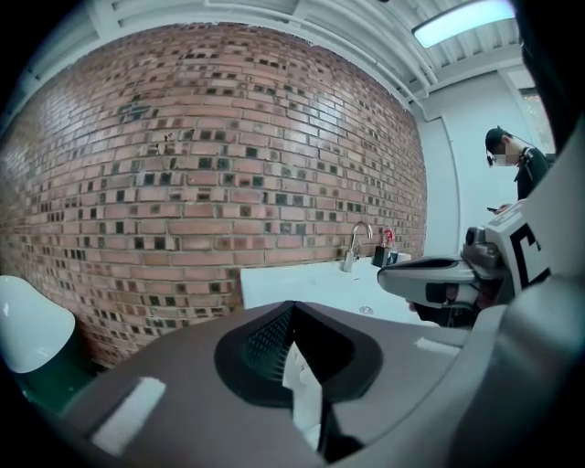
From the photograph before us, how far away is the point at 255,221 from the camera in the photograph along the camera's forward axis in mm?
532

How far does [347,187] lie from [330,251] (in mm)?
356

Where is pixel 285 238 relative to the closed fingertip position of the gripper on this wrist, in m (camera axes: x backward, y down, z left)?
(-0.478, -0.033, 0.035)

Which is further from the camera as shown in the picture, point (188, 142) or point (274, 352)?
point (188, 142)

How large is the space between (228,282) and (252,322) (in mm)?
526

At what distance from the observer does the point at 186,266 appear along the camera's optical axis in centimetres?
44.4

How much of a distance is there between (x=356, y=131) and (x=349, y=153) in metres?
0.193

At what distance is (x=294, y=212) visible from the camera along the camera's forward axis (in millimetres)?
593

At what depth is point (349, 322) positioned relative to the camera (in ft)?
0.206

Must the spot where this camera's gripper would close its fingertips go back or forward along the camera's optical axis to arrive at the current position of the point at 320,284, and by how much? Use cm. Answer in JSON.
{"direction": "forward", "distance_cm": 42.5}

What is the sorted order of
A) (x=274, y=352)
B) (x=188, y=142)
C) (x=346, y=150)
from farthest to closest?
(x=346, y=150)
(x=188, y=142)
(x=274, y=352)

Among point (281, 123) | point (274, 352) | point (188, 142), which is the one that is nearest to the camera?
point (274, 352)

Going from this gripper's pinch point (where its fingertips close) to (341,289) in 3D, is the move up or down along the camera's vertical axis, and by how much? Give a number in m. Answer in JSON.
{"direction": "down", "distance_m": 0.175}

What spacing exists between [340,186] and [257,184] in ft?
1.384

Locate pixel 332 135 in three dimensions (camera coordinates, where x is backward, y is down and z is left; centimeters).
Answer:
(-63.1, -52.2, -21.6)

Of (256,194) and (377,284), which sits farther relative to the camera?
(377,284)

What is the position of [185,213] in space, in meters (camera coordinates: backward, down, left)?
(-0.430, -0.073, 0.391)

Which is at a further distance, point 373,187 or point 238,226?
point 373,187

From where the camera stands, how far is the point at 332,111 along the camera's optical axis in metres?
0.620

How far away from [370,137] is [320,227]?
2.436ft

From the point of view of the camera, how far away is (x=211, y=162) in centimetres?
44.5

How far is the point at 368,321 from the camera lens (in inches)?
2.39

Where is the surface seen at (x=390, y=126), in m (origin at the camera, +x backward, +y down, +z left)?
(-0.849, -0.915, -0.845)

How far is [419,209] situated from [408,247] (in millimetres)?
432

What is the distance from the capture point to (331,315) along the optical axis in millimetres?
73

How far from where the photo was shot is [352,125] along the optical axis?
2.232ft

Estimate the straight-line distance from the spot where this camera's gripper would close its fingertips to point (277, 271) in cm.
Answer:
47.0
